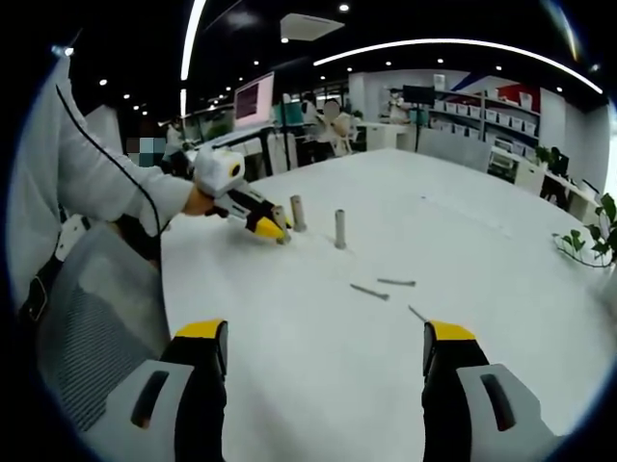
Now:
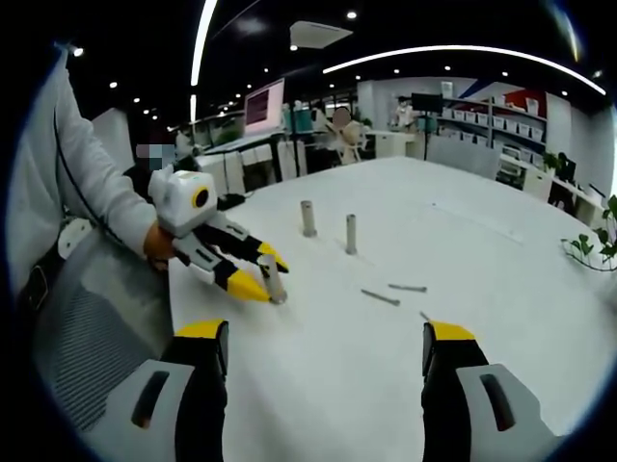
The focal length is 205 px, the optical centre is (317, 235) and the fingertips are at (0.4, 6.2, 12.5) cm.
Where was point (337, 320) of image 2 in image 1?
[328, 315]
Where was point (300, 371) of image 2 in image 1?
[293, 366]
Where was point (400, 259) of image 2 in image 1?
[389, 253]
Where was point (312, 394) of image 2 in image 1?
[306, 389]
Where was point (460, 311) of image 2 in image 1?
[451, 307]
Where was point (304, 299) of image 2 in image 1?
[295, 295]
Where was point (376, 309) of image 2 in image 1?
[365, 304]
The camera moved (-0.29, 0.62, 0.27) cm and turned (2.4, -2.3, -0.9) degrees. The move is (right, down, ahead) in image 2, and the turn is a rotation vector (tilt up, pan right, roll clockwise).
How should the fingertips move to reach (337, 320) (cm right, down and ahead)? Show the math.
In image 1: (328, 315)
Lens distortion: small
Corrected for the turn = (328, 315) rotated by (-2.4, 2.3, 0.9) degrees = (335, 326)
Parallax in y = 326 - 320 = 6 px, too small to triangulate
Depth ≈ 21.5 cm
Right of the camera ≈ 2.3 cm
Down from the camera ≈ 9.5 cm
From the fingertips = (right, down, depth) - fingertips = (2.3, 9.5, 21.5) - (0.4, 6.2, 12.5) = (1.9, 3.3, 9.0) cm
Between the fingers? no
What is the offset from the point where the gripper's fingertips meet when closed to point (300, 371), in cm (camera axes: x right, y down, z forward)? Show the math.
In image 1: (293, 366)
Lens distortion: too large to triangulate
Depth ≈ 16.4 cm
Right of the camera ≈ -1.6 cm
Down from the camera ≈ 13.0 cm
From the fingertips = (right, down, depth) - fingertips = (-1.6, 13.0, 16.4) - (0.4, 6.2, 12.5) = (-2.0, 6.8, 3.9) cm
Between the fingers? no
